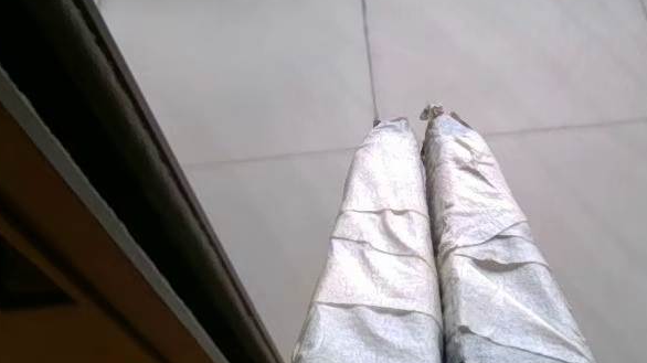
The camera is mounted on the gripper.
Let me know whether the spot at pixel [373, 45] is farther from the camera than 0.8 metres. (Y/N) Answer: Y
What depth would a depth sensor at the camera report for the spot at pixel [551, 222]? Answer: about 1.29 metres
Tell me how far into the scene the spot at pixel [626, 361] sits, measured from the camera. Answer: about 1.15 metres
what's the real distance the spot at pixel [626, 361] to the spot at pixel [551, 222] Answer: about 0.27 metres
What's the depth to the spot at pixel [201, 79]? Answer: about 1.52 metres
